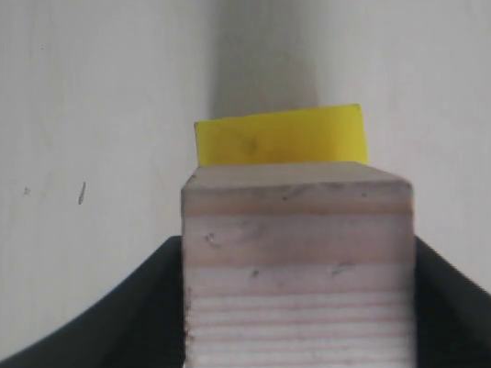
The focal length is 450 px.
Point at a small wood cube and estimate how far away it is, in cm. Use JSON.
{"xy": [299, 250], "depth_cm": 10.4}
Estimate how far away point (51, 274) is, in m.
0.28
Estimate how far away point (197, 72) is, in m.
0.30
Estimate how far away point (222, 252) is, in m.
0.10
